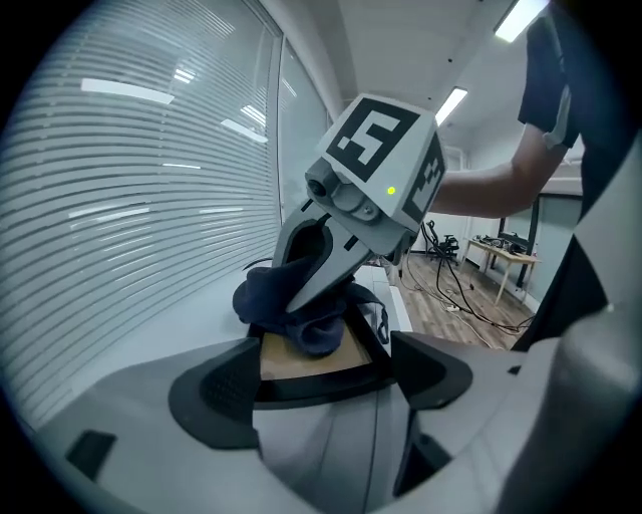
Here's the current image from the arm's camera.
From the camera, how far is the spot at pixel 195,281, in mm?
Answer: The camera is 347mm from the spot at pixel 195,281.
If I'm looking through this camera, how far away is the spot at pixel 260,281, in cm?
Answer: The camera is 12.3cm from the spot at pixel 260,281.
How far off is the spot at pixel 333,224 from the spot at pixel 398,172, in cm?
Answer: Straight line: 6.5cm.
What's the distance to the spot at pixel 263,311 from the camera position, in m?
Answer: It's roughly 0.127m from the lens.
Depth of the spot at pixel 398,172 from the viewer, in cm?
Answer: Somewhere near 8.3cm.
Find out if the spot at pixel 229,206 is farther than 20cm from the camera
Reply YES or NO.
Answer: YES
